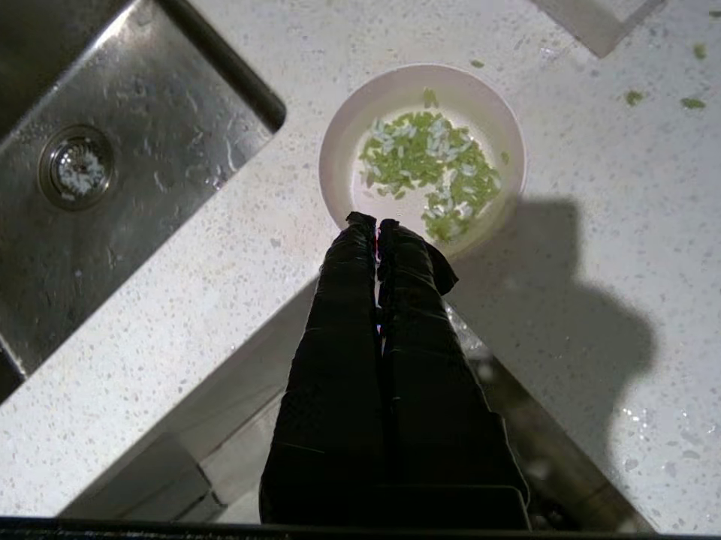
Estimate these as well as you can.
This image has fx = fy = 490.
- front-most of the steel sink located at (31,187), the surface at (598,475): the surface at (598,475)
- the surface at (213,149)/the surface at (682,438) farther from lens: the surface at (213,149)
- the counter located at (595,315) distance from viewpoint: 31 cm
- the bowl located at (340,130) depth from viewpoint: 31 cm
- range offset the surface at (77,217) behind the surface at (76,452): 26 cm
